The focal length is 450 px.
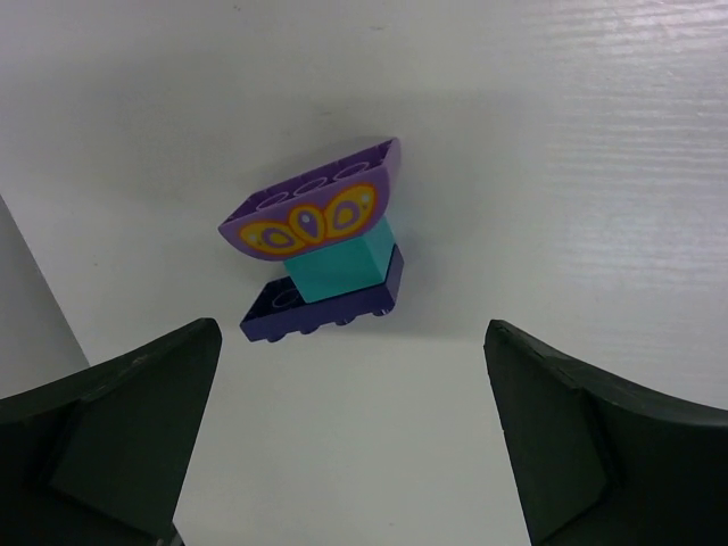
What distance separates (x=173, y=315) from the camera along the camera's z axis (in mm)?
225

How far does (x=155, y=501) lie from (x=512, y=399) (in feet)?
0.311

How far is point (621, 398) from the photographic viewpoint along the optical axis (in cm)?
7.9

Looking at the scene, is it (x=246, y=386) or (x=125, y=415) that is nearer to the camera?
(x=125, y=415)

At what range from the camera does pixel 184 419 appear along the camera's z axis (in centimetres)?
12.3

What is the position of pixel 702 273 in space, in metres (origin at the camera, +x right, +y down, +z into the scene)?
(0.123, -0.002, 0.162)

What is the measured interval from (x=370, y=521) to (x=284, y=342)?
0.507 ft

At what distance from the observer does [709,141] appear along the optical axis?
139mm

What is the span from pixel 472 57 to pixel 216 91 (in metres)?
0.091

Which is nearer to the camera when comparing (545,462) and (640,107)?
(545,462)

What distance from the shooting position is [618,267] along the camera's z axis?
16.7cm

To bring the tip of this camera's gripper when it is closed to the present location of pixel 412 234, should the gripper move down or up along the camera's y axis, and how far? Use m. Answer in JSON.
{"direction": "up", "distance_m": 0.034}

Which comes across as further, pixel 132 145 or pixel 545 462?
pixel 132 145

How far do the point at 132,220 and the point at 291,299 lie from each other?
8.3 centimetres

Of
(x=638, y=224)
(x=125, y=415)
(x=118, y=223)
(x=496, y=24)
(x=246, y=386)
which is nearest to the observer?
(x=125, y=415)

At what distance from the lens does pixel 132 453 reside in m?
0.097

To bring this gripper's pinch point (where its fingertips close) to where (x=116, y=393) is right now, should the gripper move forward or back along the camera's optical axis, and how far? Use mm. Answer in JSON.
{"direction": "back", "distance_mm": 59}

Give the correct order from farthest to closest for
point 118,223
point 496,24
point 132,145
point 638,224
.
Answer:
1. point 118,223
2. point 132,145
3. point 638,224
4. point 496,24

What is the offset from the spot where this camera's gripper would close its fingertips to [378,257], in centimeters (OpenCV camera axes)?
(1.0, -2.4, 0.5)

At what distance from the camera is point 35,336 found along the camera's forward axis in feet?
0.968

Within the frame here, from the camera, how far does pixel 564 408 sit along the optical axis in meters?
0.089

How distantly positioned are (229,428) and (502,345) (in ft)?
0.648

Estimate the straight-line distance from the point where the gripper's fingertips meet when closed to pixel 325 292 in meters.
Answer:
0.018

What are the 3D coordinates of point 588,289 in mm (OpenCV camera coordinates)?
(87, 4, 174)

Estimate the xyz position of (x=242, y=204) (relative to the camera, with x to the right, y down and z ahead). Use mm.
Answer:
(-47, -28, 168)

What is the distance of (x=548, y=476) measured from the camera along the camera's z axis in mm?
98

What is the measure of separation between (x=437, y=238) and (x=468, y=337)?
50 mm
